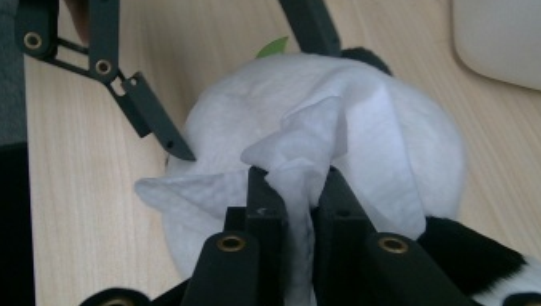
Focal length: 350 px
<question>Find the distance between the plush seen at 428,154 and the camera.
1. 4.5 in
2. 1.1 in
3. 2.2 in</question>
<answer>1</answer>
<question>Verify: the spot at 319,164 has smaller depth from the camera than the spot at 103,233.
1. Yes
2. No</question>
<answer>1</answer>
<question>depth from camera for the crumpled white wipe seen at 352,138
1. 4.3 in
2. 8.3 in</question>
<answer>1</answer>
<question>Report the depth value at the spot at 540,133.
1. 10.7 in
2. 22.7 in
3. 48.2 in</question>
<answer>1</answer>
<question>Can you tell how far the spot at 13,252 is from the camera?
1. 11.7 in
2. 20.0 in</question>
<answer>1</answer>
<question>Check the photo: how much farther is the spot at 192,82 than the spot at 296,234?
1. 12.7 in
2. 6.6 in</question>
<answer>2</answer>
<question>Estimate depth: the spot at 359,77.
1. 4.7 in
2. 2.4 in</question>
<answer>1</answer>
